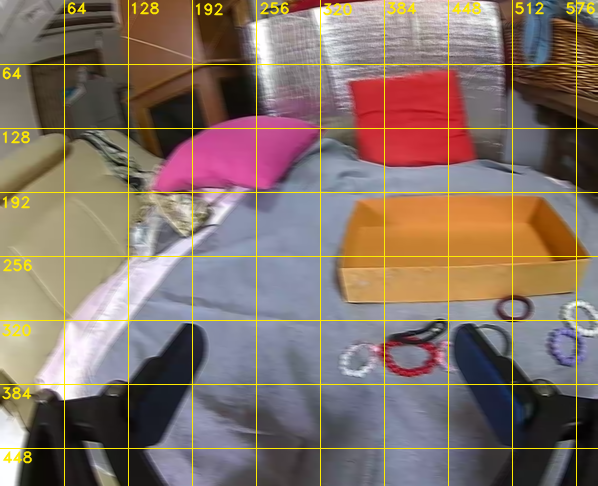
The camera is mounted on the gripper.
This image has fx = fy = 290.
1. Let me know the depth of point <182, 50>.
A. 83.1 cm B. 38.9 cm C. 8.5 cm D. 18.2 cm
A
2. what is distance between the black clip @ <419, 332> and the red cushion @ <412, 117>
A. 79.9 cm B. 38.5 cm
A
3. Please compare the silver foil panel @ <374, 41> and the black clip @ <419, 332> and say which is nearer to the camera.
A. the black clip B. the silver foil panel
A
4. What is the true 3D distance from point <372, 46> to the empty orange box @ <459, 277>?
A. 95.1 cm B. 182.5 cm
A
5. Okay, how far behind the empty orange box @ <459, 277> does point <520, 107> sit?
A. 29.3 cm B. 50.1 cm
B
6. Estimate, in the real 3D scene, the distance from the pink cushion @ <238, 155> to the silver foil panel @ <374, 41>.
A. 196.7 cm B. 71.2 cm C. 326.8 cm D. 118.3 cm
B
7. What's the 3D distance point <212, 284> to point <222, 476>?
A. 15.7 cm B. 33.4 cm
B
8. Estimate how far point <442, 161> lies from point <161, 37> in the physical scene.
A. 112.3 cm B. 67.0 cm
A
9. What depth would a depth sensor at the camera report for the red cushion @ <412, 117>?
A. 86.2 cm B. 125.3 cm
A
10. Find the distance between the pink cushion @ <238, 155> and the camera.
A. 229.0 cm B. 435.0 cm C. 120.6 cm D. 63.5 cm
D
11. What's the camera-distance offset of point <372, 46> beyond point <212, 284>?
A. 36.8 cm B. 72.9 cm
A
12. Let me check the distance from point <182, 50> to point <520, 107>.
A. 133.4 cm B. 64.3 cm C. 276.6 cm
A
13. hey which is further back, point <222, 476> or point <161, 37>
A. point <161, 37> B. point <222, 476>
A
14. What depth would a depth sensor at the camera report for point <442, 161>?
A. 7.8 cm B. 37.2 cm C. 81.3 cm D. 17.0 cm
C
